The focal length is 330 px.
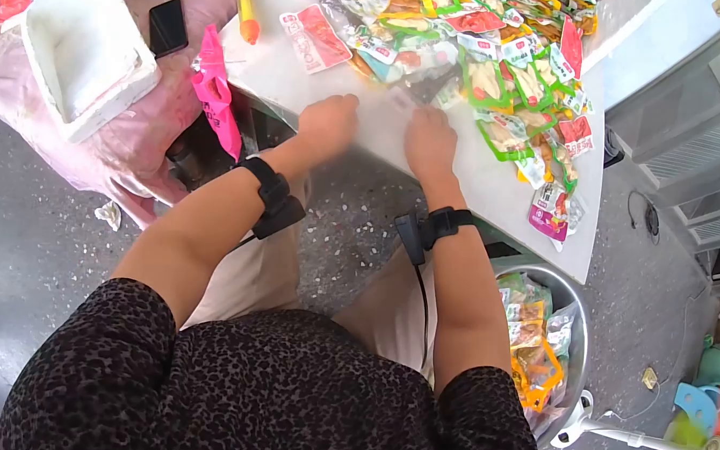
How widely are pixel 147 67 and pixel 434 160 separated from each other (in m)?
0.48

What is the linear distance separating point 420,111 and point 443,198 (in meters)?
0.13

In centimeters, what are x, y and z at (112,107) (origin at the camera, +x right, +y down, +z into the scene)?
(-41.1, -19.5, 41.0)

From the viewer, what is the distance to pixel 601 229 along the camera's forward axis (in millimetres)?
1190

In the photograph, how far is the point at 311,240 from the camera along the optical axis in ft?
2.94

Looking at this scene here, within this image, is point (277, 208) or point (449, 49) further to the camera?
point (449, 49)

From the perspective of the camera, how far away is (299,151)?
1.238 feet

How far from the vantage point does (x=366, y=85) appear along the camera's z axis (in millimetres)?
462

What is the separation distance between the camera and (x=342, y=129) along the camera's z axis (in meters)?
0.41

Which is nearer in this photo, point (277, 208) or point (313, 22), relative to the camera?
point (277, 208)

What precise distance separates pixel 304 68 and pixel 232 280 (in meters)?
0.34

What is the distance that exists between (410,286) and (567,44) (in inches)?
24.23

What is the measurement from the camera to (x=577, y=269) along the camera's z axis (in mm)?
516

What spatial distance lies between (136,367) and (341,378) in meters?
0.16

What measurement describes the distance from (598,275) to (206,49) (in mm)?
1571

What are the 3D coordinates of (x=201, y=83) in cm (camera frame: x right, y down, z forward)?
(-25.2, -22.8, 45.0)

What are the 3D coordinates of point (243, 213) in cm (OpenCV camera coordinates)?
(-12.2, -1.1, 33.0)

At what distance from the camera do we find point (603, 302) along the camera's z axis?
1.14m

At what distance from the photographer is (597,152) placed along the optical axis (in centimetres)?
58.8

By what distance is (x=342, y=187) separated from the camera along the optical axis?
0.95 metres
